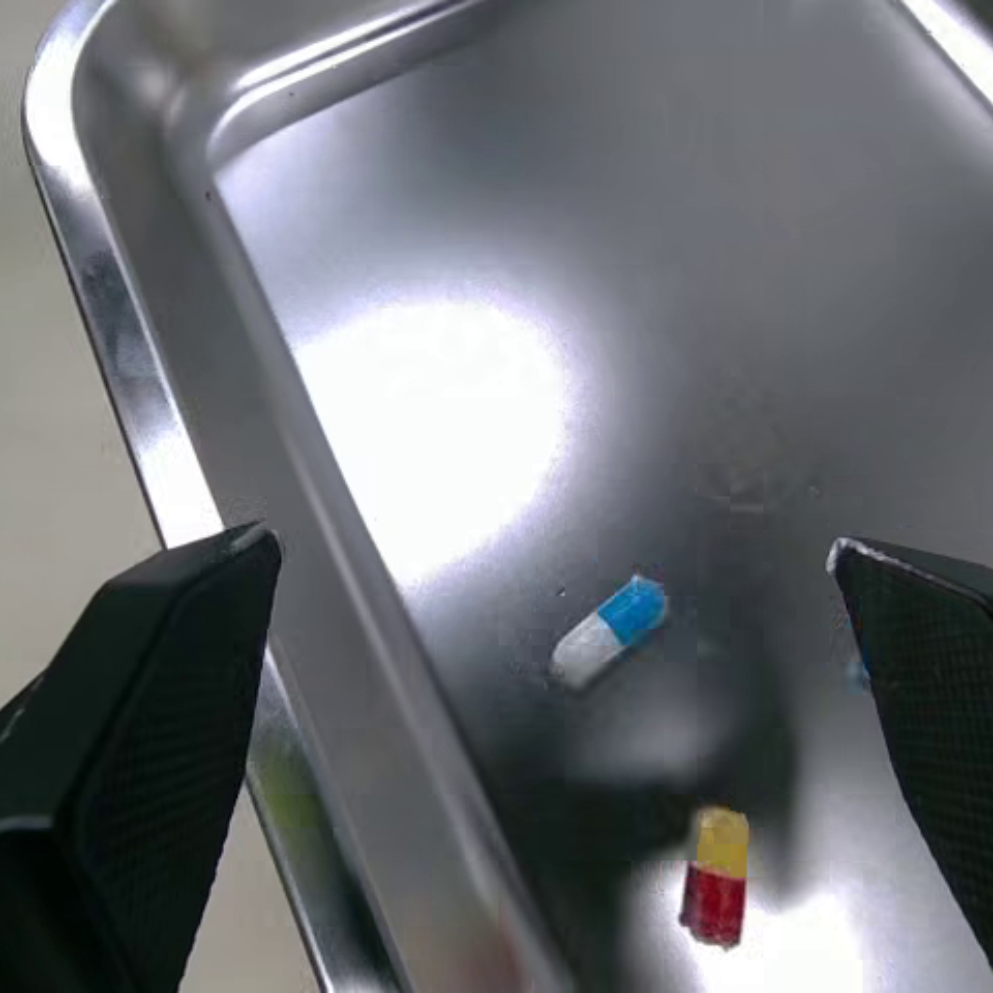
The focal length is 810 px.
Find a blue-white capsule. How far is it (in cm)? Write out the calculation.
Pixel: (634, 611)
Opposite edges: (556, 679), (661, 588)
Span in the image = √((661 − 556)² + (679 − 588)²) = 139 px
Actual span ≈ 2.5 cm
Depth = focal length × actual span ÷ span in the image = 810 × 2.5 ÷ 139 = 14.6 cm
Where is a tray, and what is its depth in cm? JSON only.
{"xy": [528, 301], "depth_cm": 16.8}
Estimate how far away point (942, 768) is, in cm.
7.9
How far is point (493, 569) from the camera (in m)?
0.151
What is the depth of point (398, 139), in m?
0.185
